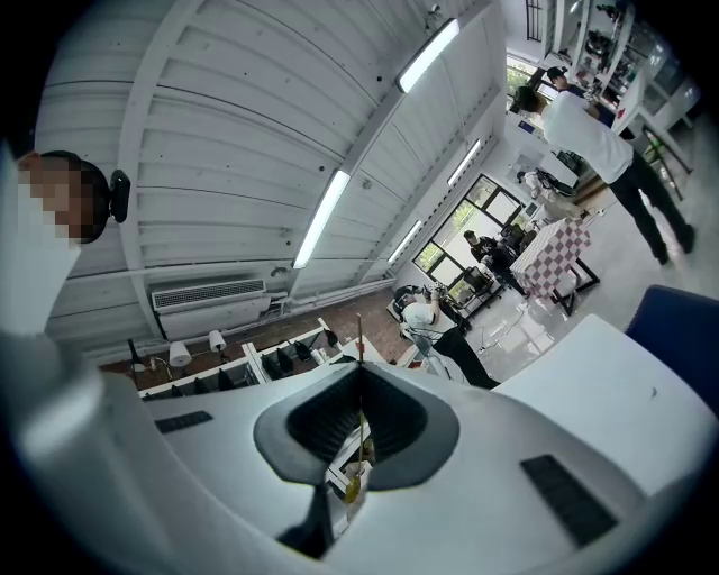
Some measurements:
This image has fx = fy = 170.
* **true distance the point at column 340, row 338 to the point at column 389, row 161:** 3.29 m
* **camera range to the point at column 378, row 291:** 5.73 m
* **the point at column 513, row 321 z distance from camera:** 2.61 m
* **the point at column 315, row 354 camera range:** 1.94 m
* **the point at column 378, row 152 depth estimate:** 2.04 m
